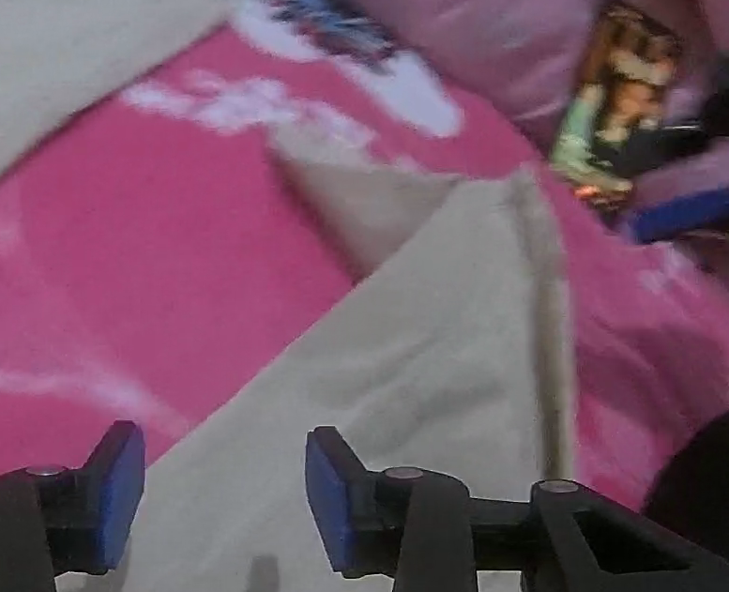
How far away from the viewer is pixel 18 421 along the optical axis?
0.19 meters

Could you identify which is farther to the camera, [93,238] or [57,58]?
[57,58]

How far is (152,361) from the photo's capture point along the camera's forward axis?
227 mm

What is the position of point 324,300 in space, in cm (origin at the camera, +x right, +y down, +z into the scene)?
(-1.7, 0.2, 29.0)

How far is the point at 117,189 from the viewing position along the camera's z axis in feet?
0.88

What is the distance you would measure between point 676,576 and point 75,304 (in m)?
0.20

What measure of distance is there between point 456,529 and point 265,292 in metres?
0.20

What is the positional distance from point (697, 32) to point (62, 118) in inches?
17.51

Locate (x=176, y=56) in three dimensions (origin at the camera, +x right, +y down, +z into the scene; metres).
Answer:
(-0.097, -0.128, 0.348)

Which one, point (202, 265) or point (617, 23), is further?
point (617, 23)

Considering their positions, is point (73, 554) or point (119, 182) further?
point (119, 182)

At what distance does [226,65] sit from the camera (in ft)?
1.21

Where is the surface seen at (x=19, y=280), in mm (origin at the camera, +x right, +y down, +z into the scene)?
(-116, -5, 216)

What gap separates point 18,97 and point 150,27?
0.11 metres

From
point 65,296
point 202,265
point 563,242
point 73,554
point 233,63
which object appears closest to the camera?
point 73,554

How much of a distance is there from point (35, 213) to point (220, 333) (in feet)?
0.27

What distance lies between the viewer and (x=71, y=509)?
9.2 centimetres

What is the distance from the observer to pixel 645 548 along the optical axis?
86mm

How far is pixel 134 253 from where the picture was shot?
25.1cm

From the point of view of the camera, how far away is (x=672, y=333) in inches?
17.94

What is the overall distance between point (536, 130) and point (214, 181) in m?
0.29

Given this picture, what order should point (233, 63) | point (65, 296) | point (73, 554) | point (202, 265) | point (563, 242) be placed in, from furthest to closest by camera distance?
1. point (563, 242)
2. point (233, 63)
3. point (202, 265)
4. point (65, 296)
5. point (73, 554)

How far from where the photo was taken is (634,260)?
489 millimetres
